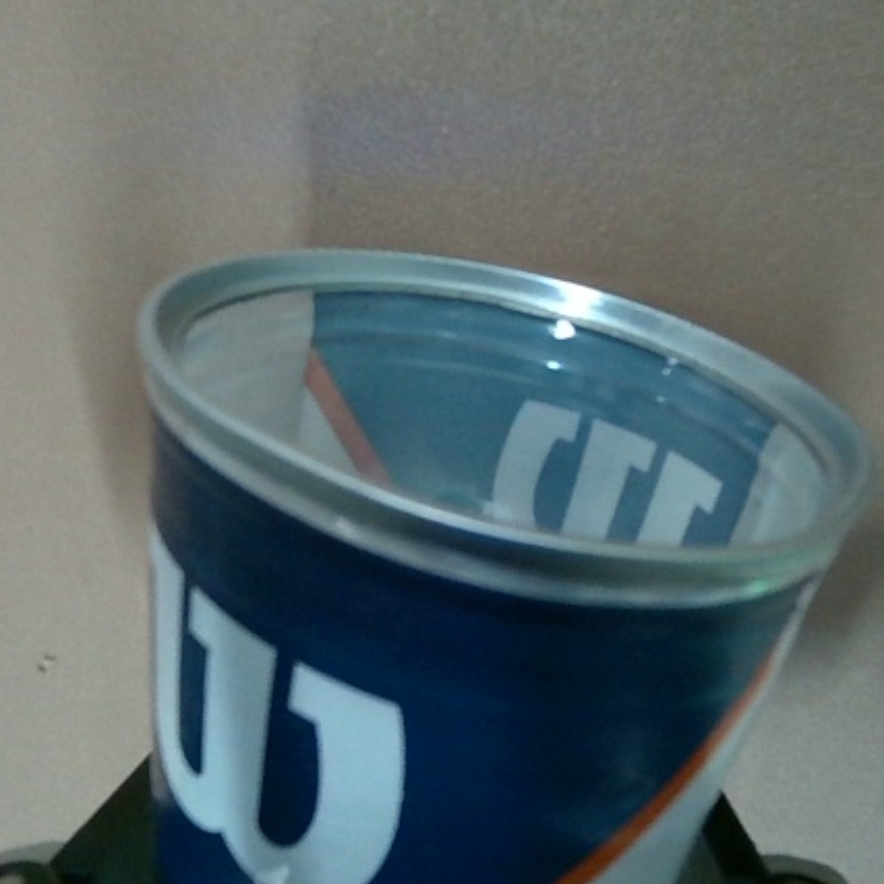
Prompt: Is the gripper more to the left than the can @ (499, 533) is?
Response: Yes

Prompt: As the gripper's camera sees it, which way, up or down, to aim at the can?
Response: Head up to aim at the can.

